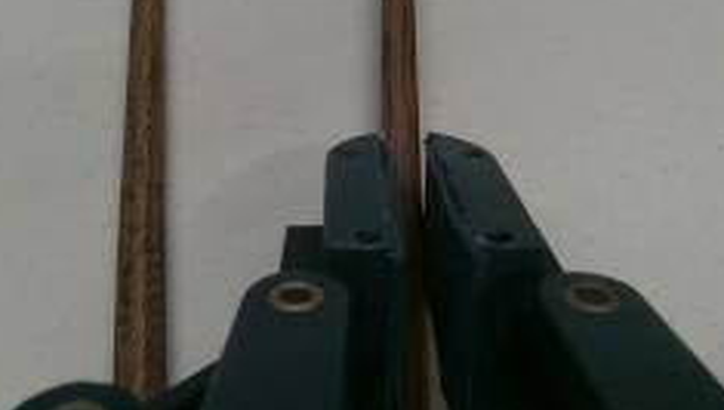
Input: what is distance of the point at (503, 260) to the camera
Output: ~0.072 m.
Input: From where this photo was taken, how far away is the point at (214, 38)?
Output: ~0.132 m.
Input: I'm trying to figure out if the point at (482, 29) or the point at (469, 374) is closer to the camera. Which?
Output: The point at (469, 374).
Input: Depth reading at the point at (663, 1)?
Output: ~0.142 m.
Input: Range to the point at (617, 405)?
Output: ~0.055 m.
Input: How far off is the point at (497, 66) from whoever took this picture?
Output: ~0.133 m.
